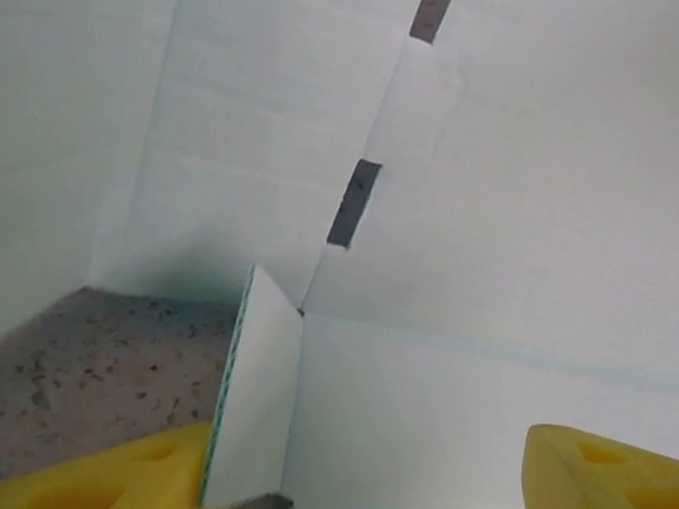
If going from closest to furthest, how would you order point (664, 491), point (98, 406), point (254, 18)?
1. point (664, 491)
2. point (254, 18)
3. point (98, 406)

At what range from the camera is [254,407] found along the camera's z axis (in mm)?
99

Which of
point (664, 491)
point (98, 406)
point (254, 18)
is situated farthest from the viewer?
point (98, 406)

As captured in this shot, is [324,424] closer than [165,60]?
No

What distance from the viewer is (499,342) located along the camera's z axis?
148 mm

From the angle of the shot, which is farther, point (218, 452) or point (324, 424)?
point (324, 424)

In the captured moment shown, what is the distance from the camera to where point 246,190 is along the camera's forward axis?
123mm

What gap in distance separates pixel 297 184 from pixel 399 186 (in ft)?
0.07

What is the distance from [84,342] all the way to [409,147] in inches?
3.24

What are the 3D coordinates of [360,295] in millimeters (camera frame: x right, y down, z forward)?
(5, 10, 138)

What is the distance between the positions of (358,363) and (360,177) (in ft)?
0.14

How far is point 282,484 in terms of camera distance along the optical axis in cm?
12.2

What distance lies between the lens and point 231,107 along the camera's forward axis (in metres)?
0.11

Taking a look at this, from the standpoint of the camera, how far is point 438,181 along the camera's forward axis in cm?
12.5

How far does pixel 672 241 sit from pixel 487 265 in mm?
46

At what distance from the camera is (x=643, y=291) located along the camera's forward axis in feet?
0.47

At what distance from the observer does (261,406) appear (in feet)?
0.34

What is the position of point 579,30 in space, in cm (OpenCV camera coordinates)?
(4.7, -4.4, 11.0)

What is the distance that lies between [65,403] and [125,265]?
0.102 feet

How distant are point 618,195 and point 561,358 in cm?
4.7

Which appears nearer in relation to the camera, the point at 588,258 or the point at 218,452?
the point at 218,452

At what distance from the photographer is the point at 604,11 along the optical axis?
10.9 centimetres

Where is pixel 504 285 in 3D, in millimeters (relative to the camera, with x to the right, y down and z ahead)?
(40, 7, 140)
